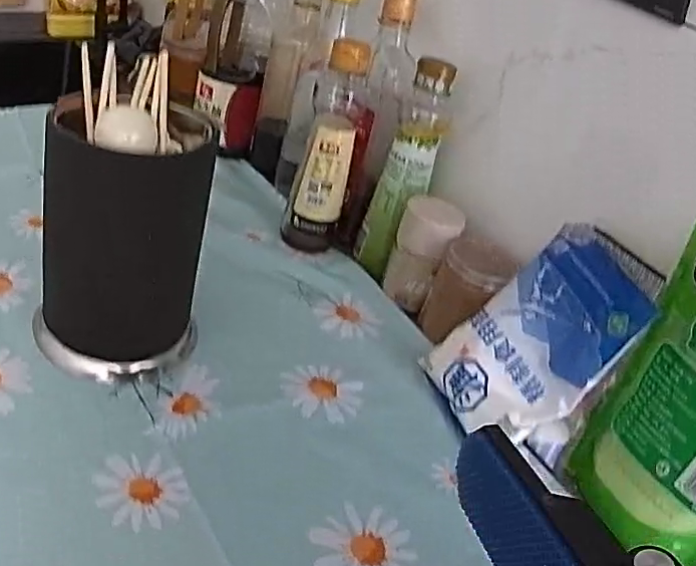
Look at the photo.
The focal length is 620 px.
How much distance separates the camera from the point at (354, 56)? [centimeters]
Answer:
50.0 centimeters.
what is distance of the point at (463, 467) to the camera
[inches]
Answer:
4.6 inches.
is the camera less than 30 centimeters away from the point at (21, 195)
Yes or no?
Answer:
No.
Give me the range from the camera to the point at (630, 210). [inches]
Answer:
16.8 inches.
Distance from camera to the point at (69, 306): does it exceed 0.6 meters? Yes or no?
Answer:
No.
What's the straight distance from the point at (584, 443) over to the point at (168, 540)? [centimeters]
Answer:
29.9 centimeters.
